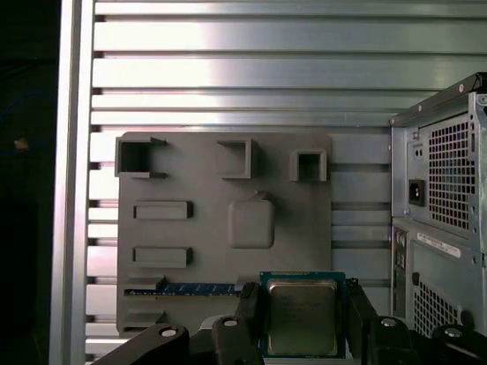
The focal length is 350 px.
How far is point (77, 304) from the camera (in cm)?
36.1
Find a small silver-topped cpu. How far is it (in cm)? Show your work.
Location: (303, 317)
Edge pixels: (269, 317), (336, 317)
Size in pixels = 336 − 269 = 67 px
Physical size ≈ 2.8 cm
Depth = focal length × physical size / size in pixels = 350 × 2.8 / 67 = 14.6 cm
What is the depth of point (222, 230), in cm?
35.7
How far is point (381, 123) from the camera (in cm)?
36.7
